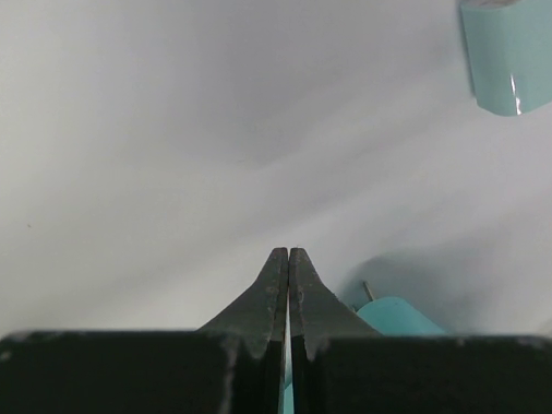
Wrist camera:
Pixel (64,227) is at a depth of 17.2cm.
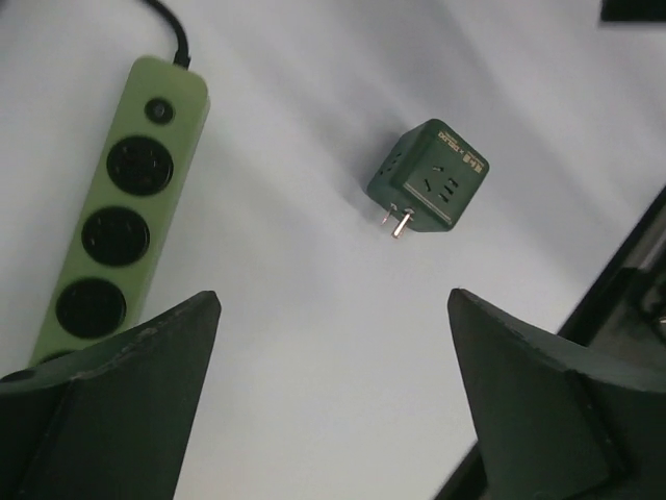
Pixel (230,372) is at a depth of 29.0cm.
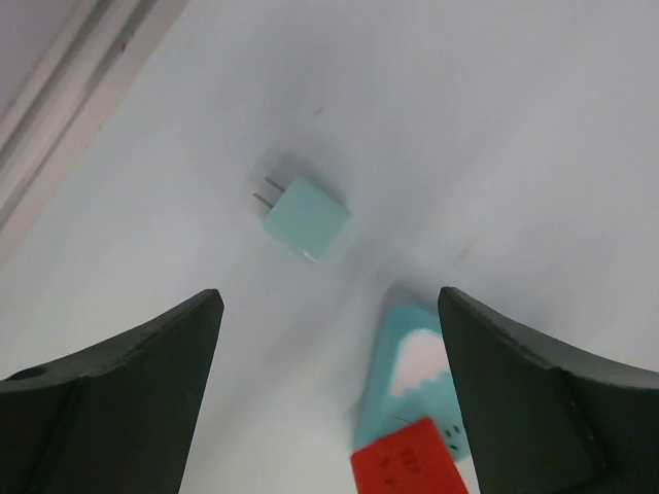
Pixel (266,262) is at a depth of 27.7cm.
